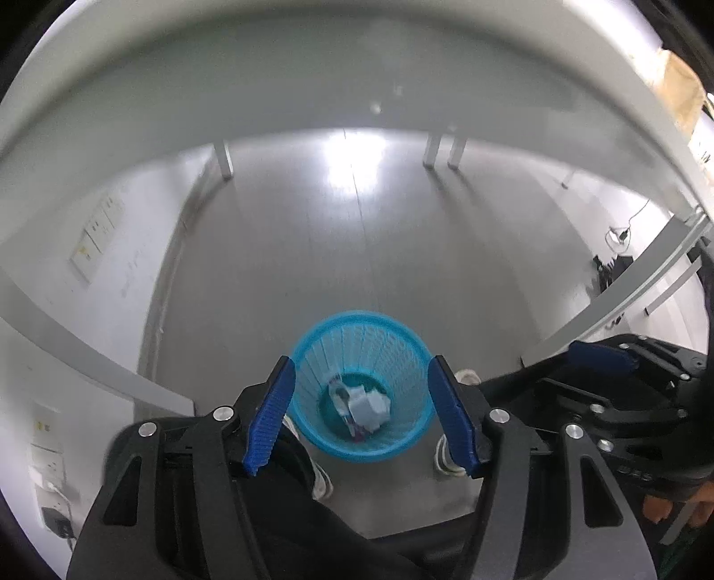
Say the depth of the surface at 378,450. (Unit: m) Approximately 0.395 m.
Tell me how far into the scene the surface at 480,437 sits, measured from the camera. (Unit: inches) Approximately 2.7 in.
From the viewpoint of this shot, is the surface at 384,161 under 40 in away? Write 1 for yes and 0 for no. 0
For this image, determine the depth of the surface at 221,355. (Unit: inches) Approximately 27.2 in.
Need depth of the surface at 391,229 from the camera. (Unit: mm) Approximately 1005 mm.
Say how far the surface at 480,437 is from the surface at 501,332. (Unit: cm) Approximately 84.6 cm.
